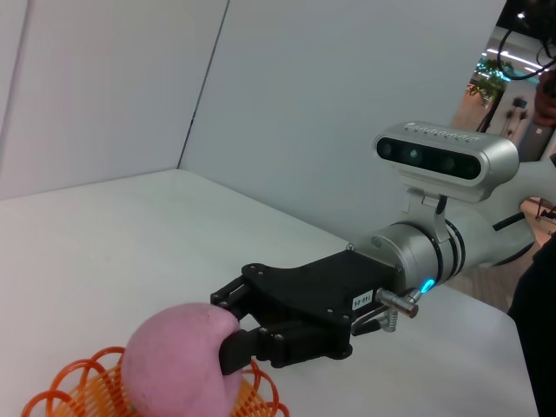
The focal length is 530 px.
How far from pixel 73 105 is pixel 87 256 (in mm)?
185

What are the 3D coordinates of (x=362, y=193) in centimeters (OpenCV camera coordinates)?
(14.1, -2.8, 82.5)

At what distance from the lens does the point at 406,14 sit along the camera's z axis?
29.10 inches

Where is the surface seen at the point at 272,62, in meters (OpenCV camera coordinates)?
(0.000, -0.225, 0.804)

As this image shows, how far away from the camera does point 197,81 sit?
809 millimetres

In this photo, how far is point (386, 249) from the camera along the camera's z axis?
339 millimetres

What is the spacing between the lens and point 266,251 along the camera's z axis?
668 millimetres

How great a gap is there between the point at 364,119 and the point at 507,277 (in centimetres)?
270.2

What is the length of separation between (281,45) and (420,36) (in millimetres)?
198

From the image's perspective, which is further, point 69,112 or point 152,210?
point 152,210

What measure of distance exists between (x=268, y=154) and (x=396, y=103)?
0.210m

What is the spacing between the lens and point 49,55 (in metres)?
0.518

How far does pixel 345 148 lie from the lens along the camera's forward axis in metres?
0.812

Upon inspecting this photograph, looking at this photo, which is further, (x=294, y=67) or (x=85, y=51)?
(x=294, y=67)

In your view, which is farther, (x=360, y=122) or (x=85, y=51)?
(x=360, y=122)

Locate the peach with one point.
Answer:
(178, 363)

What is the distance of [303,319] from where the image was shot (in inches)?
10.95

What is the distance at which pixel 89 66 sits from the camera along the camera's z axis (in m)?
0.578
